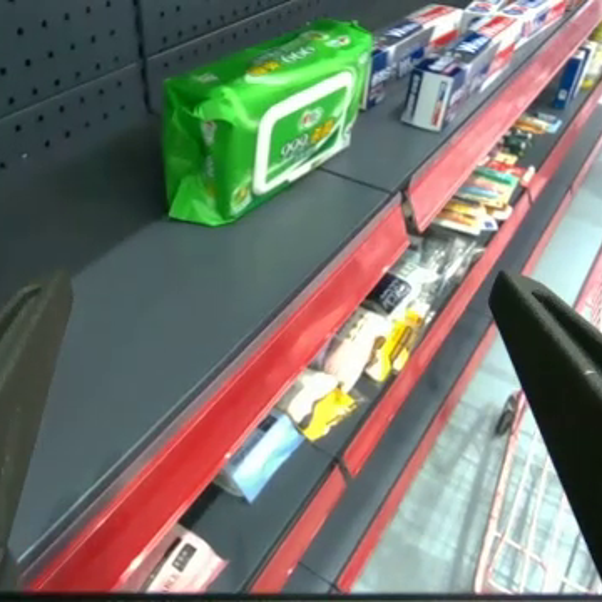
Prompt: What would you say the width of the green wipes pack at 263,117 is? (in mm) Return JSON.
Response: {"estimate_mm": 111}

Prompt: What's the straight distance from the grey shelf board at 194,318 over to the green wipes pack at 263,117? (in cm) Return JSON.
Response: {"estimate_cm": 15.2}

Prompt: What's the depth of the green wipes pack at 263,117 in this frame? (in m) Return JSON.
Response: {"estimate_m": 0.392}

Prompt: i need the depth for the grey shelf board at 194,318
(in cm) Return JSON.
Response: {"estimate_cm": 36.5}

